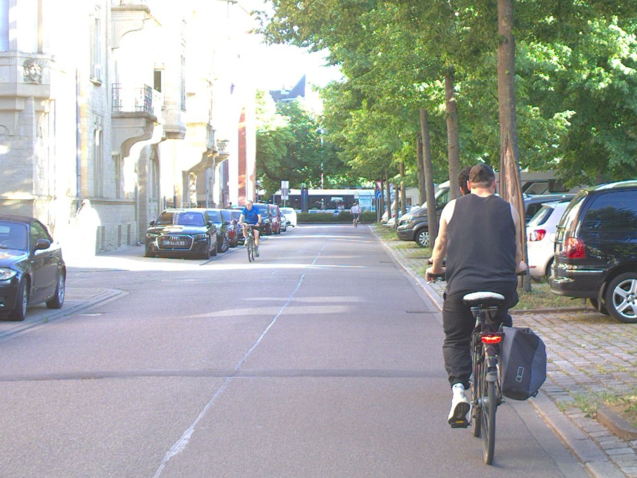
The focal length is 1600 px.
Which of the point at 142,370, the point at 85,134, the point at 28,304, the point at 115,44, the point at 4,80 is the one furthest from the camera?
the point at 115,44

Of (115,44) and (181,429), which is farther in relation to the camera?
(115,44)

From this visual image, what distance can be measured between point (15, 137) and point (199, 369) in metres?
28.2

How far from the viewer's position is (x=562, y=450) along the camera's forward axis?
963 centimetres

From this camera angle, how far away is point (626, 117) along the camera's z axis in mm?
45882

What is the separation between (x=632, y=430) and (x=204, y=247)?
38.1 m

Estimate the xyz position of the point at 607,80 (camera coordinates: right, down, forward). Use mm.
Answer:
(7400, -4013, 40717)

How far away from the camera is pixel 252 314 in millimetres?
21856

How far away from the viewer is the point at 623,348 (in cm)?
1598

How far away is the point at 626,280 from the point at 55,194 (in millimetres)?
24911

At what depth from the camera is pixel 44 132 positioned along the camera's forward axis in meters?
41.5

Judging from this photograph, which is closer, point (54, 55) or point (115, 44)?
point (54, 55)

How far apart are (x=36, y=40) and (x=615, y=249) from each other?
24.9 metres

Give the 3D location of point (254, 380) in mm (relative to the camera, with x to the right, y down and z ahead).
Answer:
(-539, 1177, 13421)

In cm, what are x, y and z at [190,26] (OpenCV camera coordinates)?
(-503, -826, 6276)

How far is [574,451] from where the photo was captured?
31.7ft

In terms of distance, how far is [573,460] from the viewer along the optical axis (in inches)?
367

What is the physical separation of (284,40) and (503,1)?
3.38 metres

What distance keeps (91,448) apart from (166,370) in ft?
14.7

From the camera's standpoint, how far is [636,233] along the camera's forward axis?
19476mm

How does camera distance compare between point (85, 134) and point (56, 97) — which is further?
point (85, 134)

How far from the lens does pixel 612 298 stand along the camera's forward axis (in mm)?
20889

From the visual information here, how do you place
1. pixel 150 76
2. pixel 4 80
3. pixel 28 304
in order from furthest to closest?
pixel 150 76 → pixel 4 80 → pixel 28 304
